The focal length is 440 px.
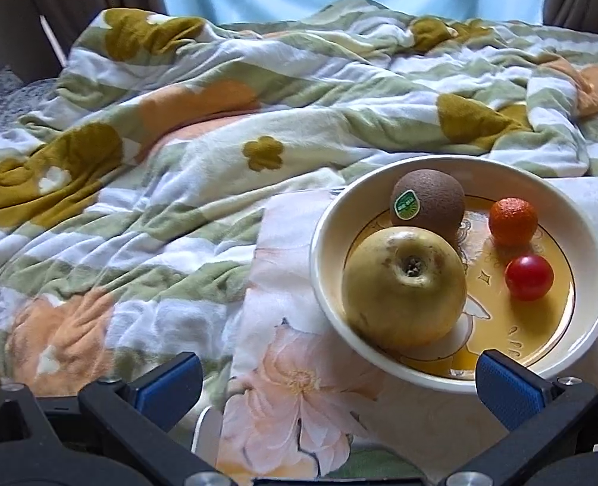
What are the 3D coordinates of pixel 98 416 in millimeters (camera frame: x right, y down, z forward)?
(-43, 36, 81)

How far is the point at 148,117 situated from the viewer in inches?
31.21

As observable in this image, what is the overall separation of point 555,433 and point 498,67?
3.207 ft

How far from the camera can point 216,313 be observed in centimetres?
51.8

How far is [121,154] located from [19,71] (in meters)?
0.709

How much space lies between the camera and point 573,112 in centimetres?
67.8

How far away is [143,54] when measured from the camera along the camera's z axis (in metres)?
0.887

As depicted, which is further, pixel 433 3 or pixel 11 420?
pixel 433 3

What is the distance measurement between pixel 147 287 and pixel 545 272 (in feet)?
1.606

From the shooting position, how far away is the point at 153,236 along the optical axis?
0.643 m

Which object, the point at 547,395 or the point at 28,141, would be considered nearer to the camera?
the point at 547,395

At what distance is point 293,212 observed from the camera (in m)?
0.356

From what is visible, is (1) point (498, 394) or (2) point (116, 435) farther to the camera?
(1) point (498, 394)

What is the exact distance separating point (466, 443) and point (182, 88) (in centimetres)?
77.6

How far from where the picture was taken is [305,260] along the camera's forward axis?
0.316 metres

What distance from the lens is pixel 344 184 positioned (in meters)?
0.664

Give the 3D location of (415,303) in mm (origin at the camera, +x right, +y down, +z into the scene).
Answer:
(58, 31, 217)

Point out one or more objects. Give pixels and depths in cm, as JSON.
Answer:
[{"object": "brown kiwi", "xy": [426, 201], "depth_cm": 28.1}, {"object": "bowl", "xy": [591, 249], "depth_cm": 25.0}, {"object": "flowery cloth", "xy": [290, 376], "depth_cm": 25.7}, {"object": "red tomato", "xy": [529, 276], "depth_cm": 24.5}, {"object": "striped blanket", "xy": [219, 136], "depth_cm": 72.1}, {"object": "big yellow apple", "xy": [403, 294], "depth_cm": 21.8}]
